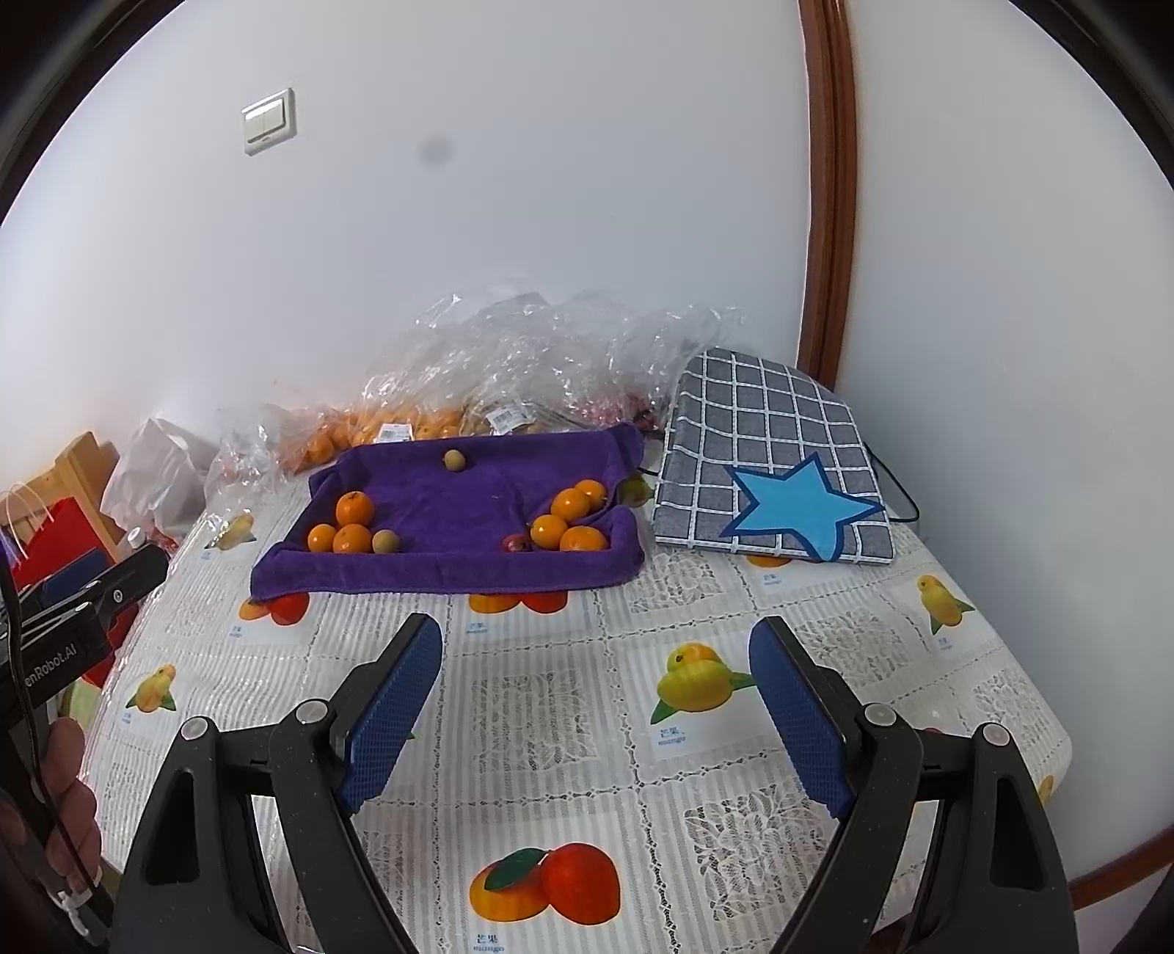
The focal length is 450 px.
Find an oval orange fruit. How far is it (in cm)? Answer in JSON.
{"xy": [580, 538], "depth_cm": 37.4}
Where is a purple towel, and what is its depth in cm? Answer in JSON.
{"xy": [450, 521], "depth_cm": 44.4}
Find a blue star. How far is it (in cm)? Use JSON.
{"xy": [797, 501], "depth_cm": 41.7}
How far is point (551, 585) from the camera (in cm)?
36.4
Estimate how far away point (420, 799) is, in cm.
22.1
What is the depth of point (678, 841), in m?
0.20
